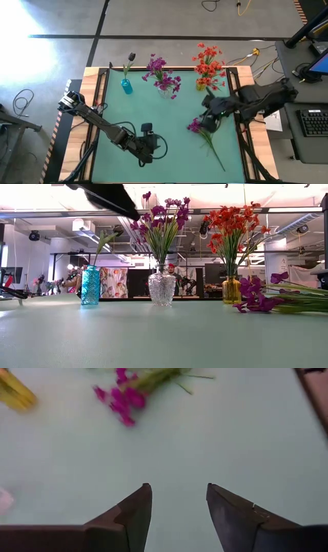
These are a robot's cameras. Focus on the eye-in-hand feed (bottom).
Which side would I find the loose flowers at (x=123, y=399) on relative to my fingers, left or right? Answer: The side of the gripper that the loose flowers at (x=123, y=399) is on is the left.
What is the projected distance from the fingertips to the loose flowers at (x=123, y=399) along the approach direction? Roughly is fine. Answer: Along where the gripper points, the separation between its tips and the loose flowers at (x=123, y=399) is 22 cm.
